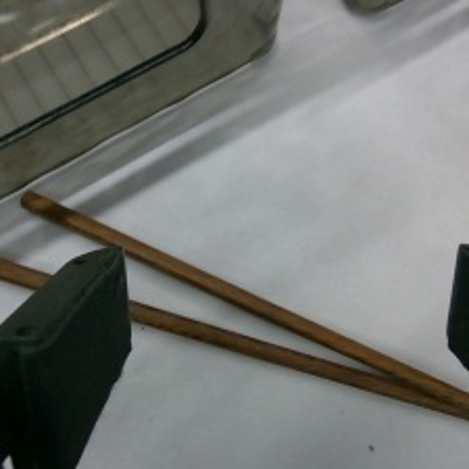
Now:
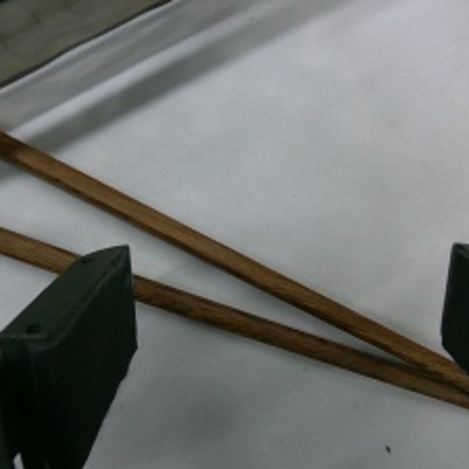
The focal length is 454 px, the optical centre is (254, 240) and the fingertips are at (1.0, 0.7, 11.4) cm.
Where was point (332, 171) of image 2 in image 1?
[312, 222]
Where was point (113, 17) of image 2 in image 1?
[139, 114]
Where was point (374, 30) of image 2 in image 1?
[339, 113]
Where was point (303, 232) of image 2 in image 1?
[291, 270]
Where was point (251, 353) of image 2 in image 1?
[253, 370]
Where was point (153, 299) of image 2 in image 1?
[174, 327]
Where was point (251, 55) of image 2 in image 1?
[245, 136]
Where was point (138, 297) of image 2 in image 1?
[162, 325]
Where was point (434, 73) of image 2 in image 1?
[388, 144]
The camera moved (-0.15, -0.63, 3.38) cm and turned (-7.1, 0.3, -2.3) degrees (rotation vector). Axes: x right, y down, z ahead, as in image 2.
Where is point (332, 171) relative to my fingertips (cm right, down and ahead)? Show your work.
In image 1: (312, 222)
Lens distortion: small
With the camera's turn undone = (312, 222) rotated by (7.1, -0.3, 2.3) degrees = (312, 167)
Parallax in x = 312 - 332 = -20 px
Pixels from centre = 312 - 254 = 58 px
Depth = (focal length · move right - pixels from centre · move ahead) / parallax = (454 · (-0.15) - 58 · 3.38) / (-20) = (-68.1 - 196.04) / (-20) = -264.14 / (-20) = 13.2 cm
Right of the camera = (x - centre x) · depth / focal length = (332 - 254) · 13.2 / 454 = 2.3 cm
Down from the camera = (y - centre y) · depth / focal length = (171 - 240) · 13.2 / 454 = -2.0 cm
Offset = (right, down, depth) - fingertips = (2.3, -2.0, 13.2) - (1.0, 0.7, 11.4) = (1.3, -2.7, 1.8) cm
Between the fingers? no
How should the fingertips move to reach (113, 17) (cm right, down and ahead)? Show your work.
In image 1: (139, 114)
Lens distortion: small
With the camera's turn undone = (139, 114) rotated by (7.1, -0.3, 2.3) degrees = (138, 46)
Parallax in y = 46 - 17 = 29 px
Pixels from centre = 46 - 240 = -194 px
Depth = (focal length · move down - pixels from centre · move ahead) / parallax = (454 · (-0.63) - (-194) · 3.38) / 29 = (-286.02 - (-655.72)) / 29 = 369.7 / 29 = 12.7 cm
Right of the camera = (x - centre x) · depth / focal length = (113 - 254) · 12.7 / 454 = -3.9 cm
Down from the camera = (y - centre y) · depth / focal length = (17 - 240) · 12.7 / 454 = -6.2 cm
Offset = (right, down, depth) - fingertips = (-3.9, -6.2, 12.7) - (1.0, 0.7, 11.4) = (-4.9, -6.9, 1.3) cm
Between the fingers? no
